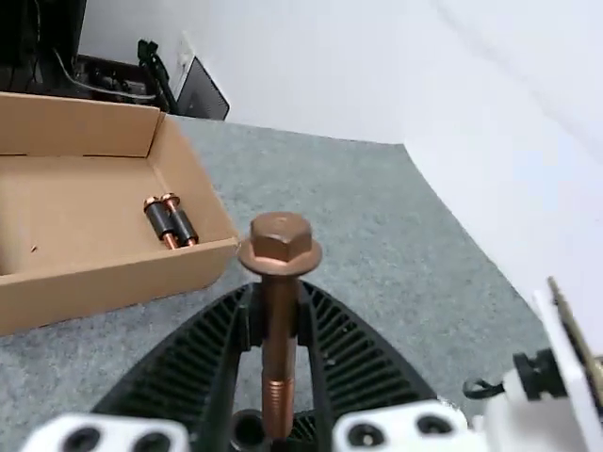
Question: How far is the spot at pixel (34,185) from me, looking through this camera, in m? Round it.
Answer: Around 0.43 m.

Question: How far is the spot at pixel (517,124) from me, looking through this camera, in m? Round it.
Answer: Around 0.67 m.

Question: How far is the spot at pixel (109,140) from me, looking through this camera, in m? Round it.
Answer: Around 0.48 m.

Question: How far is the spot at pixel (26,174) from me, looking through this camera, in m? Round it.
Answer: Around 0.43 m.

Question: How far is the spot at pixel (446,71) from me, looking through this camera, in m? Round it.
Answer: Around 0.75 m.

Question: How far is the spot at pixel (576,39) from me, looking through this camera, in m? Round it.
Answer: Around 0.59 m.

